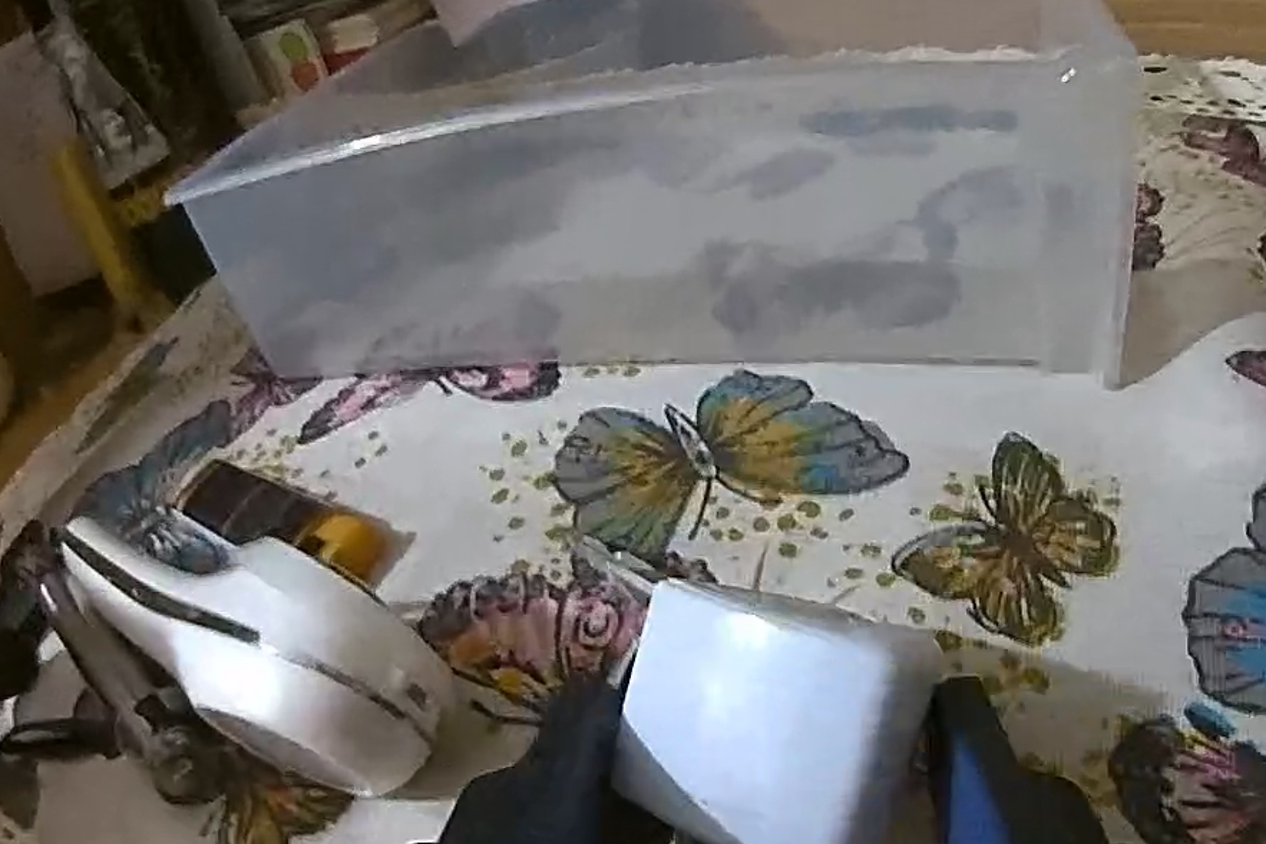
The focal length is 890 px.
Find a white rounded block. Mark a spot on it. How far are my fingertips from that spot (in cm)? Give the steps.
Where the fingertips would meet: at (775, 733), depth: about 12.9 cm
White rounded block: at (769, 734), depth: about 10.0 cm
Forward = object depth - fingertip depth = 10.0 - 12.9 = -2.9 cm
Right of the fingertips: about -0.1 cm
Down from the fingertips: about -0.8 cm
Total distance = sqrt(forward^2 + right^2 + down^2) = sqrt((-2.9)^2 + (-0.1)^2 + (-0.8)^2) = 3.0 cm
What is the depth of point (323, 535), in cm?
18.3
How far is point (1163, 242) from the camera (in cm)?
22.6
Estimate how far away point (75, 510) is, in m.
0.23
